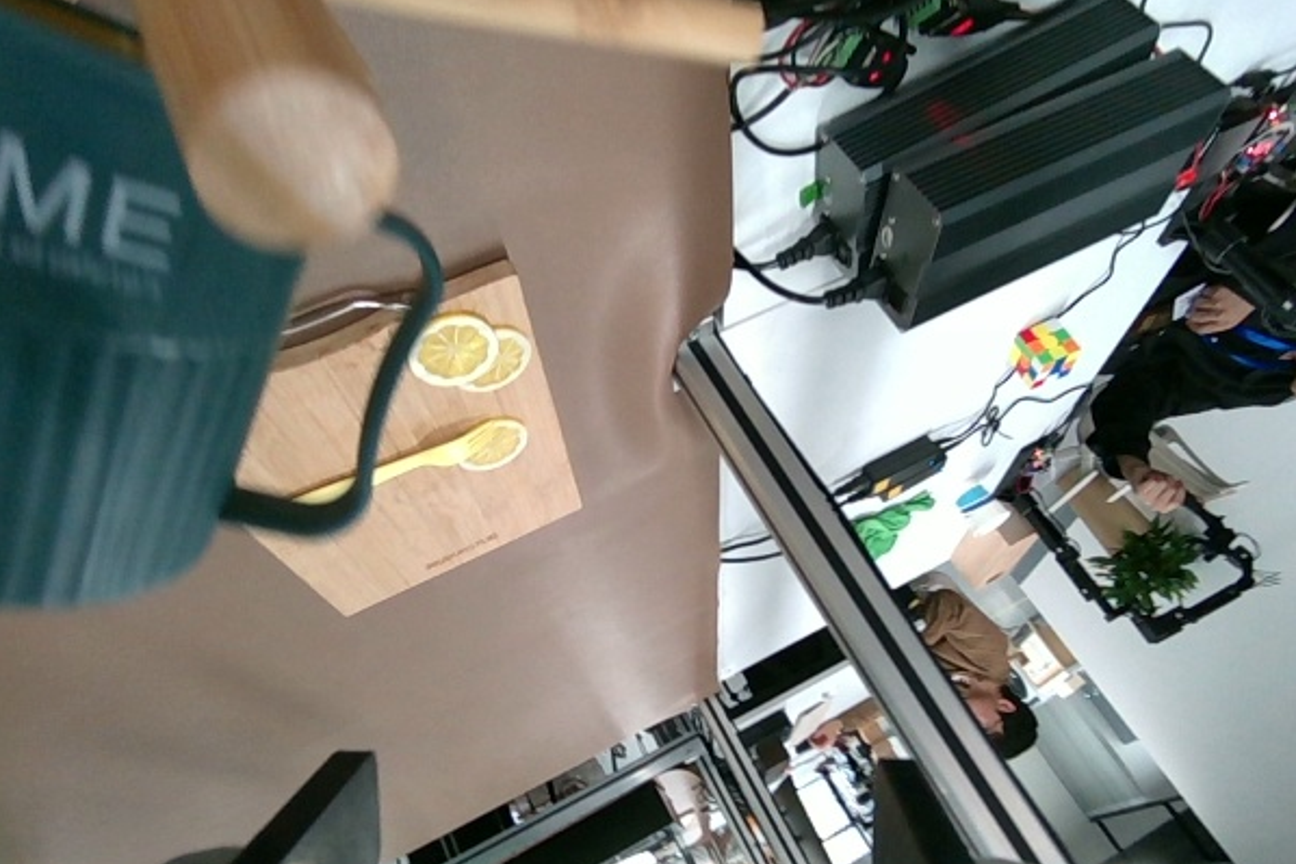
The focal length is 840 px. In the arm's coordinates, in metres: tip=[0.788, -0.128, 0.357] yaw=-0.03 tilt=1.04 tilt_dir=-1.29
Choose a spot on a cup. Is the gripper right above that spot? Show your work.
Cup: pixel (92, 347)
Going straight down, the gripper lands: above the picture
Offset right in the picture ≈ -0.042 m
Offset up in the picture ≈ 0.075 m, ignoring height (the point only appears below the landing spot because of the viewpoint)
Picture right, in the arm's axes = (cos(yaw), sin(yaw)) = (cos(-0.03), sin(-0.03)) = (1.000, -0.030)
Picture up, in the arm's axes = (-sin(yaw), cos(yaw)) = (0.030, 1.000)
Move = offset right × picture right + offset up × picture up = -0.042 × (1.000, -0.030) + 0.075 × (0.030, 1.000) = (-0.040, 0.076) m
Goal = tip + move = (0.788, -0.128) + (-0.040, 0.076) = (0.748, -0.052) m
Length of the move = √((-0.040)² + 0.076²) = 0.086 m
Lined up (within 0.02 m)? 0.086 ≥ 0.02, so no
